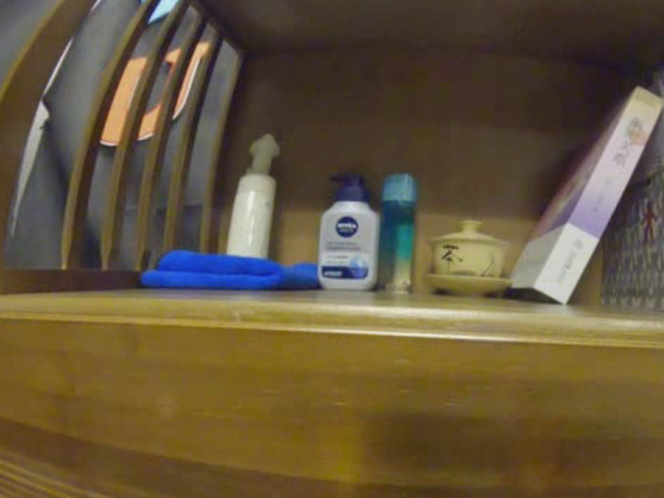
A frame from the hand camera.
Query: The blue cloth at 218,270 is how far from the camera (metres)?
Result: Along the camera's viewing axis, the blue cloth at 218,270 is 0.394 m out.
Query: How far from the camera would you say the small pot at 468,253 is (metres)?
Result: Measured from the camera, the small pot at 468,253 is 0.409 m away.
Query: Estimate the distance between the camera and the spot at 422,364. Measure in metres.
Result: Along the camera's viewing axis, the spot at 422,364 is 0.135 m out.
Query: In three-dimensional space, how far apart are the blue cloth at 218,270 and the drawer at 428,438 (metres)?
Result: The actual distance between the blue cloth at 218,270 and the drawer at 428,438 is close to 0.298 m.
